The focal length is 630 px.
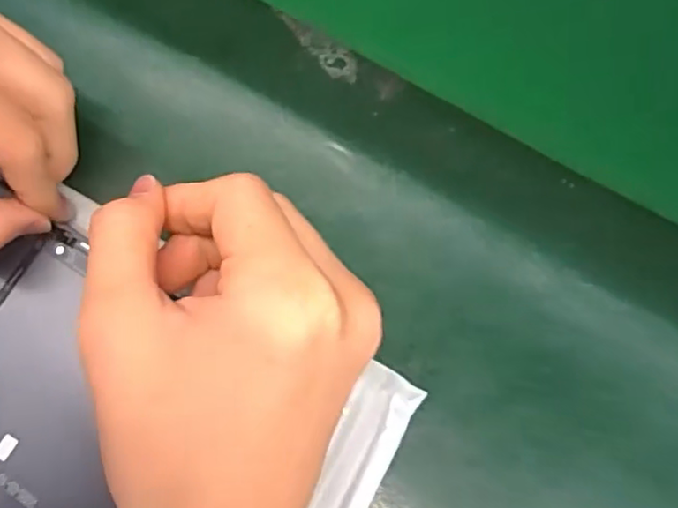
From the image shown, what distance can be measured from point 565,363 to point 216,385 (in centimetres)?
14.3

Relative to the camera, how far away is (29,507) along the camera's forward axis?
20.8 cm

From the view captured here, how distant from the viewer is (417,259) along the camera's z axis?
25.5 cm

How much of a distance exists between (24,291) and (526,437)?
0.20 metres

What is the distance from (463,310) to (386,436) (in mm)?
56

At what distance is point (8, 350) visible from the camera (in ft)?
0.73

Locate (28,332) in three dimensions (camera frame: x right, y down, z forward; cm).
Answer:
(-11.9, 3.1, 22.6)

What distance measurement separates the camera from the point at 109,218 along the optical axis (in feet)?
0.61

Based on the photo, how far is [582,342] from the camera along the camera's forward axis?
0.25m

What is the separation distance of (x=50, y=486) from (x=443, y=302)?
16.0 cm

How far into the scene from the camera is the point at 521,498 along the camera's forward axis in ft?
0.78

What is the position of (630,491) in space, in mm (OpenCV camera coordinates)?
(99, 83, 242)

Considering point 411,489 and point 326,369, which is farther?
point 411,489

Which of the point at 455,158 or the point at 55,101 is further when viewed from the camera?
the point at 455,158

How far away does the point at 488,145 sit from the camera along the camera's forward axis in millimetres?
269

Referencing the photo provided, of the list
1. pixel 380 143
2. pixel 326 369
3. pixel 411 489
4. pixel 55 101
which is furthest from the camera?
pixel 380 143

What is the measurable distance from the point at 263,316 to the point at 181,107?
5.39 inches

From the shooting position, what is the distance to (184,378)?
161 mm

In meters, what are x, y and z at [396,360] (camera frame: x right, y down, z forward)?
(0.021, 0.040, 0.246)

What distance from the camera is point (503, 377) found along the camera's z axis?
0.25 m

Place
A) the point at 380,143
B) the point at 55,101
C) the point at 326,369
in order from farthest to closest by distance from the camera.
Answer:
the point at 380,143 → the point at 55,101 → the point at 326,369
